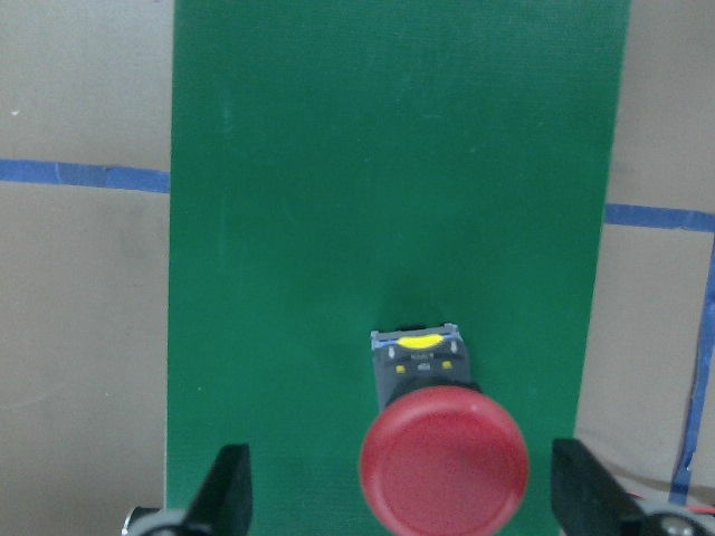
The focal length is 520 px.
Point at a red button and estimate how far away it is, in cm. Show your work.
Location: (442, 458)
Edges: (360, 461), (527, 461)
Size in the image = 527 − 360 = 167 px
Real size ≈ 5.0 cm
Depth = focal length × real size ÷ size in the image = 520 × 5.0 ÷ 167 = 15.6 cm
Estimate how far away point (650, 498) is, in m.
0.276
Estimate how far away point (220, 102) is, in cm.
17.1
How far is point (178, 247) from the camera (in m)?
0.177
